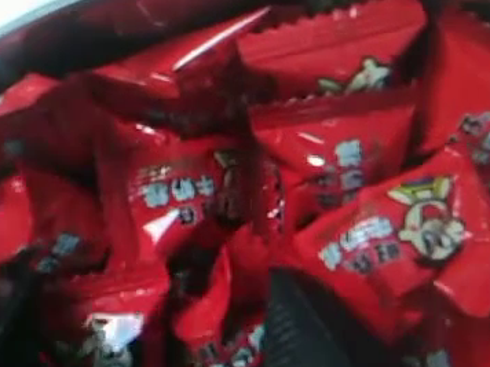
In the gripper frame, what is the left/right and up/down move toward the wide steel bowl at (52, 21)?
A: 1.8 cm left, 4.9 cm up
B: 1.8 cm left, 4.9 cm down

A

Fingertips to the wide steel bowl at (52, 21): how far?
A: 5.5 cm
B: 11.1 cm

A

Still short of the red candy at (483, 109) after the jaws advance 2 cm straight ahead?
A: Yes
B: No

B

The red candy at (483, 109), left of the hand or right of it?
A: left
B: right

B

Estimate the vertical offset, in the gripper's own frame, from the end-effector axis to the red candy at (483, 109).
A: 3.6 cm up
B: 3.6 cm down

A

